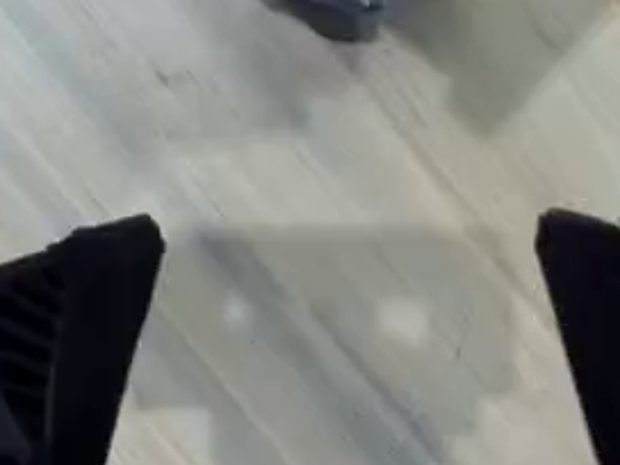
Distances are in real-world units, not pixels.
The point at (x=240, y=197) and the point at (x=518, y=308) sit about 0.15m from each other.
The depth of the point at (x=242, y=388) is 0.42m.
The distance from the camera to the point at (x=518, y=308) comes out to 0.43m.
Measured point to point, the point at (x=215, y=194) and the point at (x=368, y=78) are 0.10m apart.
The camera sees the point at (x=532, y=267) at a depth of 0.43m.
